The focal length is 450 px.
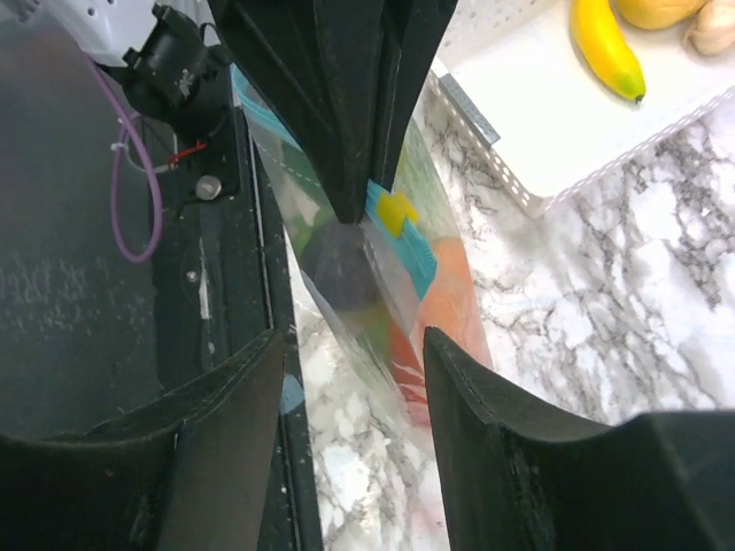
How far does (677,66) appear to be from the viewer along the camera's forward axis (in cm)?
44.0

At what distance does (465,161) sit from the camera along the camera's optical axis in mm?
461

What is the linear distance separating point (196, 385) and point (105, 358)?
1.516 feet

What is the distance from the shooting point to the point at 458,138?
0.47 meters

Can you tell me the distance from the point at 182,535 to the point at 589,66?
0.52 m

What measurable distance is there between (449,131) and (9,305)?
53.9 centimetres

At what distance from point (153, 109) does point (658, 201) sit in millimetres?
489

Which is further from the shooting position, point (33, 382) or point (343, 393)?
point (33, 382)

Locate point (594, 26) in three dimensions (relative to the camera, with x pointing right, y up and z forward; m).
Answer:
(0.217, 0.244, 0.433)

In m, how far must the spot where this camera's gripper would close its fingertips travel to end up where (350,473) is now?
0.31

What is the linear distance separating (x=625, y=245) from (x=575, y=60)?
0.20 m

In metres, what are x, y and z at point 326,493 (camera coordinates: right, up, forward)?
(-0.040, -0.198, 0.412)

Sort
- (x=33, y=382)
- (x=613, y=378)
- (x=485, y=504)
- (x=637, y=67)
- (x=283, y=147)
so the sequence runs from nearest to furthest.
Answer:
(x=485, y=504)
(x=283, y=147)
(x=613, y=378)
(x=637, y=67)
(x=33, y=382)

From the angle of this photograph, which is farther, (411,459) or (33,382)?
(33,382)

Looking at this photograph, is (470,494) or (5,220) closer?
(470,494)

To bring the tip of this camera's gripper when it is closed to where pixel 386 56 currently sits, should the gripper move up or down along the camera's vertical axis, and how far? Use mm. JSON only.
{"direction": "up", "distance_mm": 80}

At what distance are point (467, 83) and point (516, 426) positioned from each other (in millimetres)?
478

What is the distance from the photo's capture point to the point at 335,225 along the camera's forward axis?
18.6 cm

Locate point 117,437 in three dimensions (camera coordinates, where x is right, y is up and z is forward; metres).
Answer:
(-0.038, -0.024, 0.067)

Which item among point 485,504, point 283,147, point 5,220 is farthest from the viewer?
point 5,220

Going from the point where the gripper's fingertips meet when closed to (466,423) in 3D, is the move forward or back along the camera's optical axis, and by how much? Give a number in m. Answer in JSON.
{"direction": "back", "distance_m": 0.068}

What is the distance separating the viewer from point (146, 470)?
5.5cm

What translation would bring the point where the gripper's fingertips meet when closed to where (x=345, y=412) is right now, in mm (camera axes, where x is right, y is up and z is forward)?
(-18, -108, 277)

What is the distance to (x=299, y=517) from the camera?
413mm

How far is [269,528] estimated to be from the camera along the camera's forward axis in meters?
0.41

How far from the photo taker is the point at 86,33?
0.35 meters

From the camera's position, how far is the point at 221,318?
0.47 m
